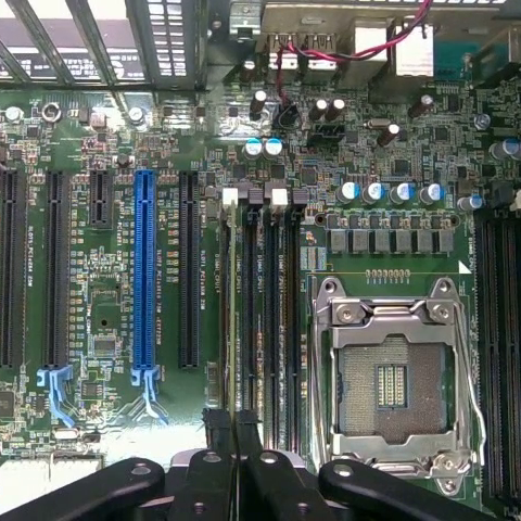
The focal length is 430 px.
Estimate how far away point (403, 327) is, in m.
0.199
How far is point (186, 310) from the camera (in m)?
0.201
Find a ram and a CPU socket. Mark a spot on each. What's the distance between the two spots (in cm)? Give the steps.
Ram: pixel (229, 315), depth ~ 19.9 cm
CPU socket: pixel (390, 380), depth ~ 20.2 cm
Offset across the image ~ 8.3 cm
Depth offset = 20.2 - 19.9 = 0.3 cm
Distance = sqrt(offset across the image**2 + depth offset**2) = sqrt(8.3**2 + 0.3**2) = 8.3 cm
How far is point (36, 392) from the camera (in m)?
0.199
